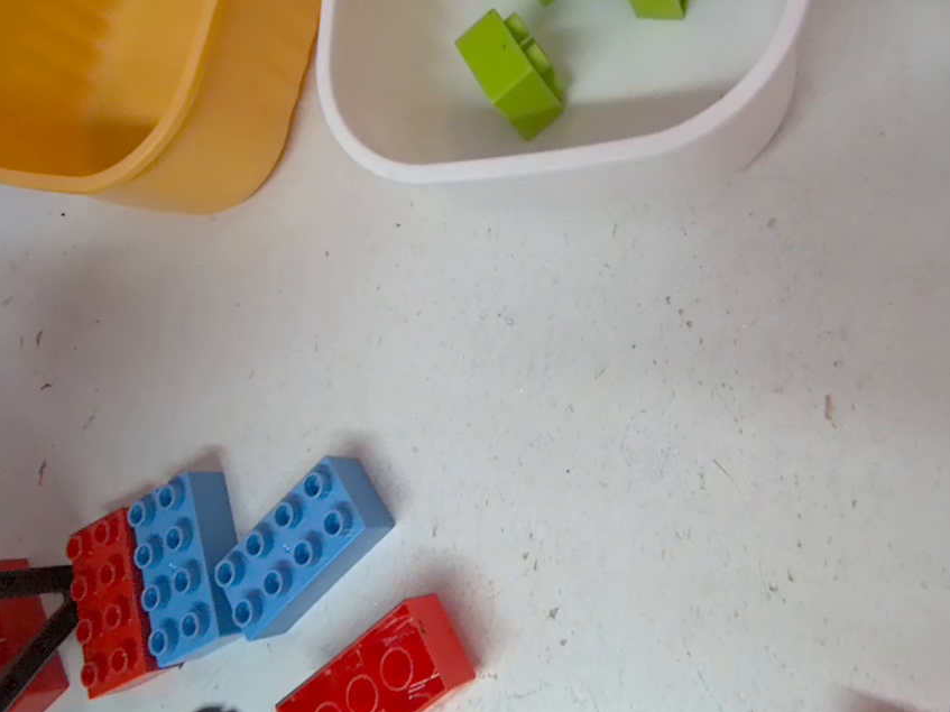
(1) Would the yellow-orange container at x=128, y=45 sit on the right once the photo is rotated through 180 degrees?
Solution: yes
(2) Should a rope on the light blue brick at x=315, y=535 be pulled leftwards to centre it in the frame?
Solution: no
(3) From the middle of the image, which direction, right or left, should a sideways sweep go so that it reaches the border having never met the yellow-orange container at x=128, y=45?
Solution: right
